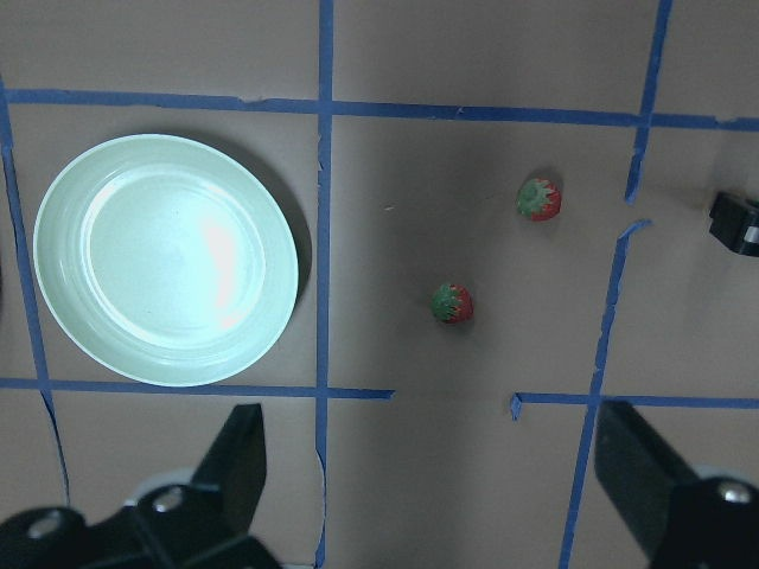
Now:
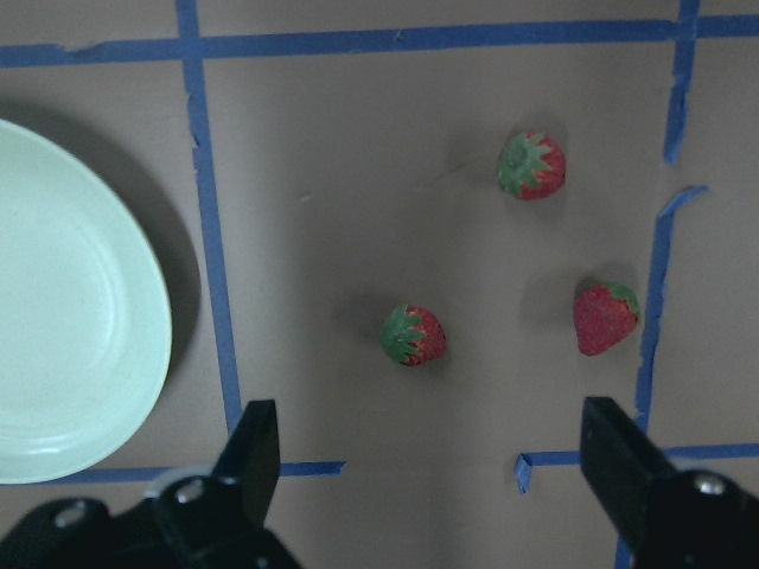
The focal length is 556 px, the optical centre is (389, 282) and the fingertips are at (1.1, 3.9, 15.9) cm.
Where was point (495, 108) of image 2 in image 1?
[518, 161]
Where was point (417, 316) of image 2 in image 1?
[456, 290]
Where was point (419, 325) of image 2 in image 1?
[457, 296]
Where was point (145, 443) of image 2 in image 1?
[262, 367]
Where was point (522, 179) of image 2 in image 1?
[533, 208]
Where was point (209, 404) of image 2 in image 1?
[305, 344]
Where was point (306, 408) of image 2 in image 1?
[372, 350]
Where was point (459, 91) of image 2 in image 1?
[496, 148]
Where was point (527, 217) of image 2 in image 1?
[534, 232]
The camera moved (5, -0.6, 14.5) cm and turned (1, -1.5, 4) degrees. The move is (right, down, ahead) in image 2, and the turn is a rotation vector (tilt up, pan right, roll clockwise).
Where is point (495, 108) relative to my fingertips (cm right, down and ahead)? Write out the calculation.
In image 1: (518, 161)
Lens distortion: small
Without the rotation = (518, 161) rotated by (-1, 1.5, -4) degrees = (524, 161)
Shift in y = 161 - 108 = 53 px
Pixels from centre = 161 - 282 = -121 px
Depth = (focal length * move down - pixels from centre * move ahead) / shift = (556 * (-0.6) - (-121) * 14.5) / 53 = (-333.6 - (-1754.5)) / 53 = 1420.9 / 53 = 26.8 cm
Right of the camera = (x - centre x) * depth / focal length = (495 - 389) * 26.8 / 556 = 5.1 cm
Down from the camera = (y - centre y) * depth / focal length = (108 - 282) * 26.8 / 556 = -8.4 cm
Offset = (right, down, depth) - fingertips = (5.1, -8.4, 26.8) - (1.1, 3.9, 15.9) = (4.0, -12.3, 10.9) cm
Would the fingertips close on that exact spot? no
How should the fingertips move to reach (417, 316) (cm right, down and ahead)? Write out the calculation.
In image 1: (456, 290)
Lens distortion: small
Without the rotation = (456, 290) rotated by (-1, 1.5, -4) degrees = (472, 295)
Shift in x = 472 - 417 = 55 px
Pixels from centre = 472 - 389 = 83 px
Depth = (focal length * move right - pixels from centre * move ahead) / shift = (556 * 5 - 83 * 14.5) / 55 = (2780 - 1203.5) / 55 = 1576.5 / 55 = 28.7 cm
Right of the camera = (x - centre x) * depth / focal length = (417 - 389) * 28.7 / 556 = 1.4 cm
Down from the camera = (y - centre y) * depth / focal length = (316 - 282) * 28.7 / 556 = 1.8 cm
Offset = (right, down, depth) - fingertips = (1.4, 1.8, 28.7) - (1.1, 3.9, 15.9) = (0.3, -2.1, 12.8) cm
Would the fingertips close on that exact spot? no
